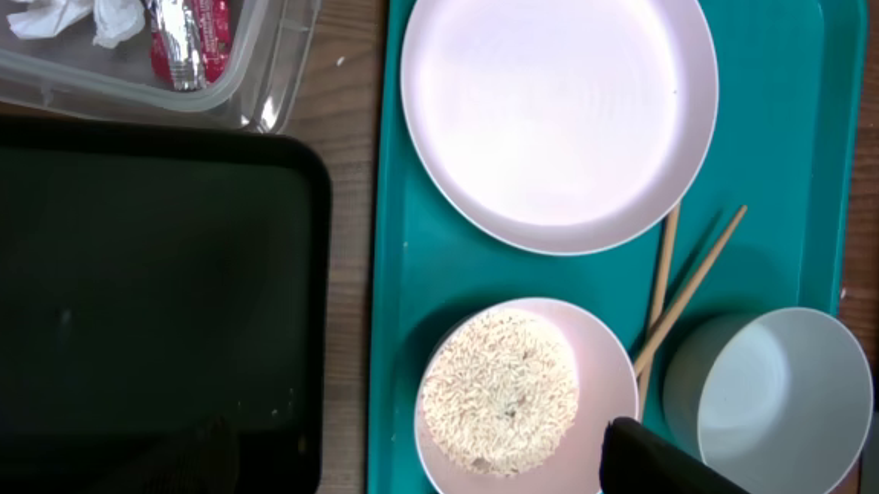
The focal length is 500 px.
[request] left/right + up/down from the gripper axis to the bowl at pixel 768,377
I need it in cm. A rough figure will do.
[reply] right: 23cm, down: 14cm
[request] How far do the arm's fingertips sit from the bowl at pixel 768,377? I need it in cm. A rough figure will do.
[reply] 33cm
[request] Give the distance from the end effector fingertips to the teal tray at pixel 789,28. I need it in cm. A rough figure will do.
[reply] 38cm
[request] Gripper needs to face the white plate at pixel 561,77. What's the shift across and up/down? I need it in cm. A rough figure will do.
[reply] right: 8cm, up: 4cm
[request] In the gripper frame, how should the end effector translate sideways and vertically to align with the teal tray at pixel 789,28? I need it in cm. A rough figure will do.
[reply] right: 24cm, up: 7cm
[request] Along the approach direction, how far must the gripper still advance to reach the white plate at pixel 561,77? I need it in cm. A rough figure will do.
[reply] 23cm
